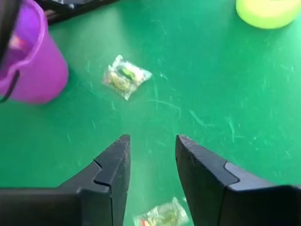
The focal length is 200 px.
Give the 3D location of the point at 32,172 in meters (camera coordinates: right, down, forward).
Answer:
(-0.208, 0.106, 0.348)

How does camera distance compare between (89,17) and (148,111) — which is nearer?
(148,111)

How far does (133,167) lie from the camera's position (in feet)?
1.080

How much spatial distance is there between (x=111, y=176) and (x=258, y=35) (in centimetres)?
40.7

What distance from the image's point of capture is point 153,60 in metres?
0.389

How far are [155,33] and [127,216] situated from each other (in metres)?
0.334

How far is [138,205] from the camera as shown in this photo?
1.017ft

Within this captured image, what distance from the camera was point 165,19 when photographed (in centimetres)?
41.6

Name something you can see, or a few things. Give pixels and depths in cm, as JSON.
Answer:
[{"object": "greenish candy", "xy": [160, 215], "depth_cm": 30.0}]

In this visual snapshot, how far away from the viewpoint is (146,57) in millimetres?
393

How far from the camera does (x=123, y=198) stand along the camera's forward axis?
83 millimetres

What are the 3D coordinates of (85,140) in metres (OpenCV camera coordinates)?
(-0.115, 0.048, 0.355)

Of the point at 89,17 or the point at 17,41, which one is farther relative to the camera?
the point at 89,17

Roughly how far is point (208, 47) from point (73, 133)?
0.962 feet

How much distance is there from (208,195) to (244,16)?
1.317 feet

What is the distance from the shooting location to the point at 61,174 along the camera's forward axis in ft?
1.116

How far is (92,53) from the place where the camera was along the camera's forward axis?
16.31 inches

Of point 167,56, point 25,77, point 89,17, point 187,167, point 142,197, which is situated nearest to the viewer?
point 187,167
